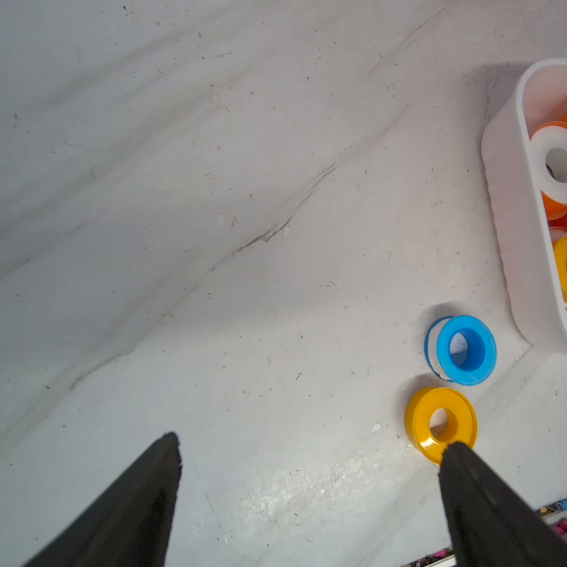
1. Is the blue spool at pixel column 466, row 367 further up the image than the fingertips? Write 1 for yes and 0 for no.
1
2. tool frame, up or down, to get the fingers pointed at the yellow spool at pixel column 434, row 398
down
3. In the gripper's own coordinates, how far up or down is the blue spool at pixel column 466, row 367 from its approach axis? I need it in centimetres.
down by 9.9 cm
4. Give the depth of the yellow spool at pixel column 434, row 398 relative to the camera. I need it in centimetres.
26.0 cm
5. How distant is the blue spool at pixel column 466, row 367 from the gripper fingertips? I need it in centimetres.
21.9 cm
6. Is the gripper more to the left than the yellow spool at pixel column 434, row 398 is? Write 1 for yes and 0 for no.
1
